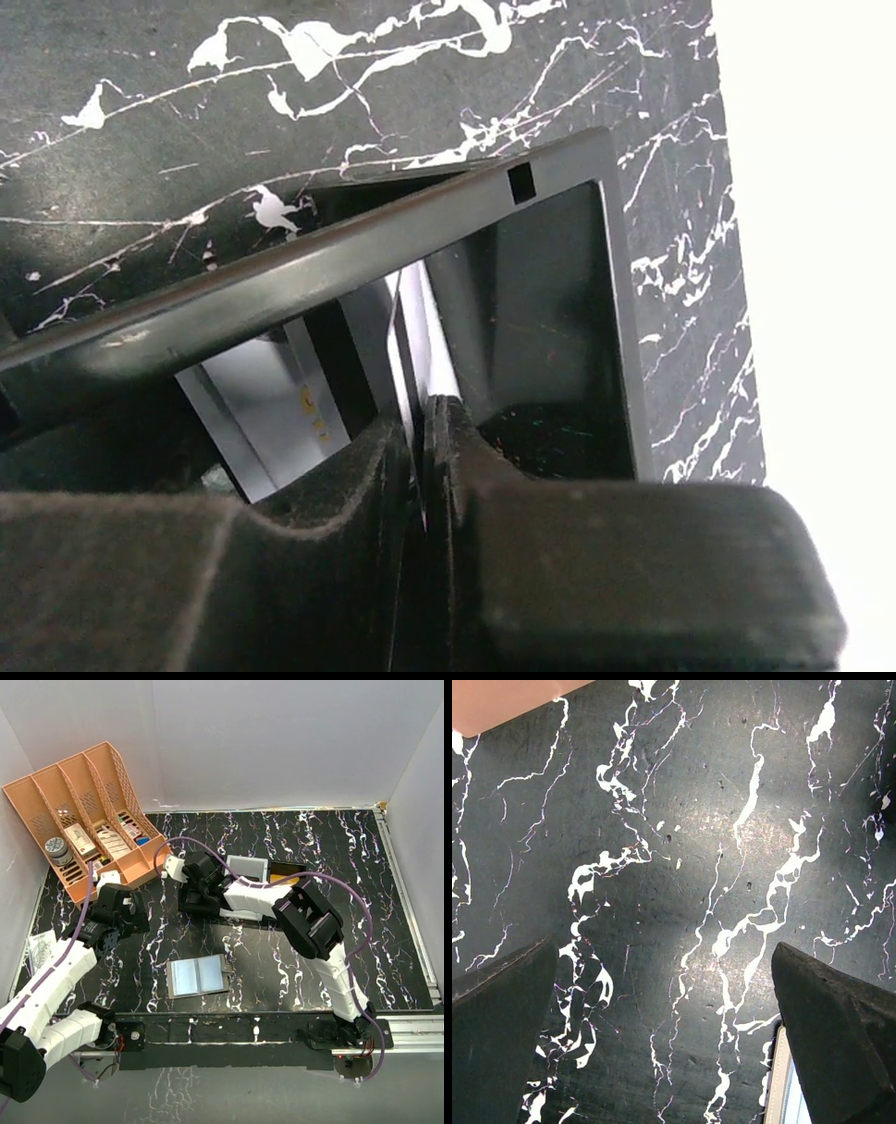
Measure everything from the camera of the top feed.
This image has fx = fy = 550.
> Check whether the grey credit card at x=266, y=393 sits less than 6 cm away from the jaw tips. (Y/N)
Y
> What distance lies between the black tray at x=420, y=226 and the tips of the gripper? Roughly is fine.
0.07 m
